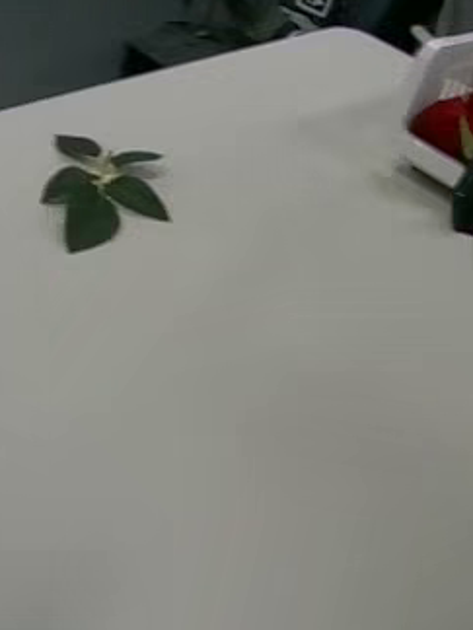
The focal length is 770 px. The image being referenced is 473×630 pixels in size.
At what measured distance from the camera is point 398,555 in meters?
0.405

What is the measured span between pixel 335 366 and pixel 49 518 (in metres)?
0.231

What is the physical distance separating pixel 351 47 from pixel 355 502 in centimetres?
81.9

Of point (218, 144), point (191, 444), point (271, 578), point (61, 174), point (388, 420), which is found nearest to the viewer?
point (271, 578)

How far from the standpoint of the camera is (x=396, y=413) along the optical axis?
19.73 inches

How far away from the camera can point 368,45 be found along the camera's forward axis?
112.2 cm

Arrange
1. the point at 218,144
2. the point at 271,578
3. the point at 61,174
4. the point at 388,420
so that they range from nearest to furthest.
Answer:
the point at 271,578 → the point at 388,420 → the point at 61,174 → the point at 218,144

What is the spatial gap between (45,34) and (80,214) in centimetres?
250.2

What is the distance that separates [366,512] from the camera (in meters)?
0.424

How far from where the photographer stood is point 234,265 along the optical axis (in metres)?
0.584

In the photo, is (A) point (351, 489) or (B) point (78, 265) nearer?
(A) point (351, 489)

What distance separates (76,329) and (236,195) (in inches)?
9.47

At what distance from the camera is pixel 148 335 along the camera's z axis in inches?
19.43

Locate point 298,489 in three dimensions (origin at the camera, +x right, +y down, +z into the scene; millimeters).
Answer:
(35, 99, 425)

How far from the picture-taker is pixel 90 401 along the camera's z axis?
1.427ft

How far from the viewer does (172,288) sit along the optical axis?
541 millimetres

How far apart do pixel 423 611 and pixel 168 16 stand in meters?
3.284

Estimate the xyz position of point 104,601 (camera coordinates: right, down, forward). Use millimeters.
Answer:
(-60, 131, 338)

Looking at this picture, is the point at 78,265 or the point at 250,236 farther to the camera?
the point at 250,236

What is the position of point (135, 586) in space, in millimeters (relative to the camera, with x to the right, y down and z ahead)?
(-48, 128, 349)

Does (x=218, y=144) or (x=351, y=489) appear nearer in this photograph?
(x=351, y=489)

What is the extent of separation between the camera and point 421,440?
48.5 cm

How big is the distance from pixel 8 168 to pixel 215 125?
235mm
